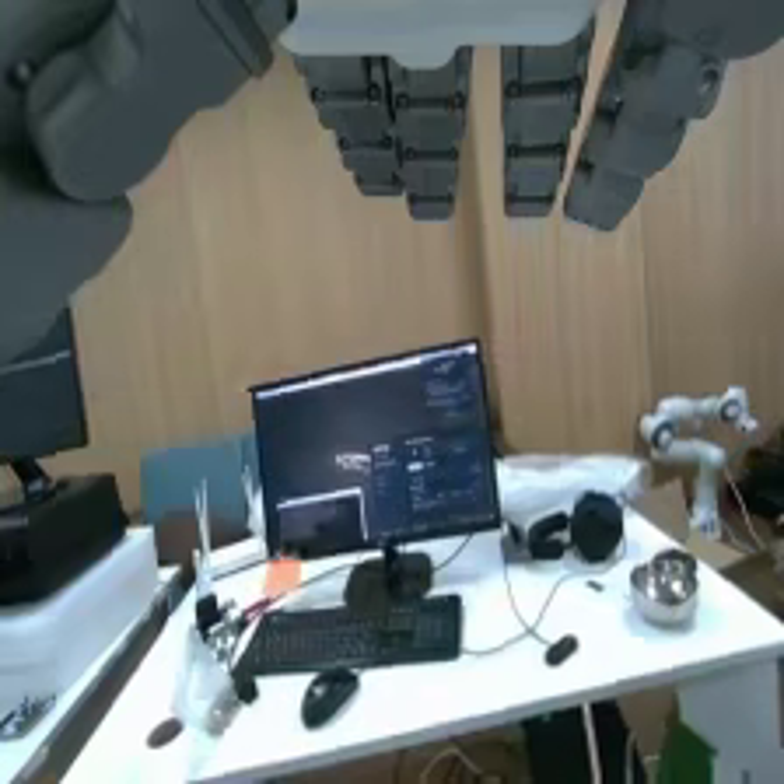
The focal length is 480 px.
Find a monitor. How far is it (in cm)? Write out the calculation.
Pixel: (386, 453)
Endpoints: (265, 482), (492, 441)
Size in the image = sqrt((492 - 265)**2 + (482 - 441)**2) = 231 px
True size ~ 53.9 cm
Depth = focal length * true size / size in the image = 480 * 53.9 / 231 = 112.0 cm
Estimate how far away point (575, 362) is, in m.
2.580
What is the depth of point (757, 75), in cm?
282.1
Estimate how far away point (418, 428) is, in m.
1.103
